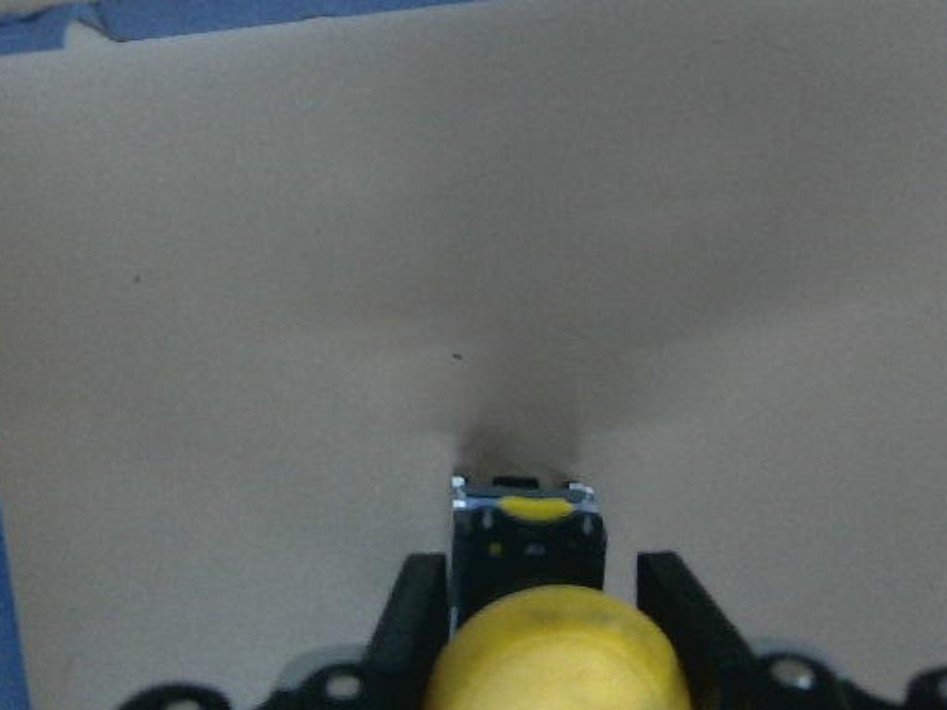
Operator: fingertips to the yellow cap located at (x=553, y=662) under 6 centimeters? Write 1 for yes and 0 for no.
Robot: 1
